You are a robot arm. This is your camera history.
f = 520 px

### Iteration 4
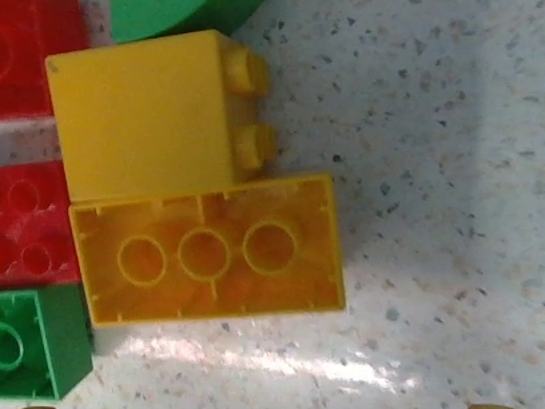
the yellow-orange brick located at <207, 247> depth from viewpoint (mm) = 126

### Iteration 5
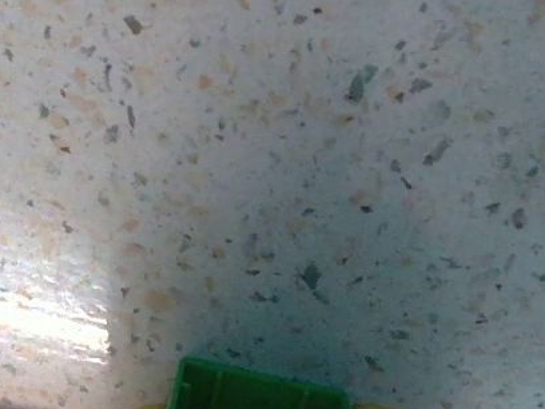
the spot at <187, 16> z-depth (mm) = 78
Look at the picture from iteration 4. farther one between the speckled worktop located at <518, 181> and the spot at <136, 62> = speckled worktop located at <518, 181>
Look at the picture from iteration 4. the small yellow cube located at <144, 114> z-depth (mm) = 109
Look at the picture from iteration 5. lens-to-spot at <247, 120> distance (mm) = 82
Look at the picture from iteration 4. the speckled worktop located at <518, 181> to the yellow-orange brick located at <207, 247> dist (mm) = 77
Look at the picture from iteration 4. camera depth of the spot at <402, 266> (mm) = 137
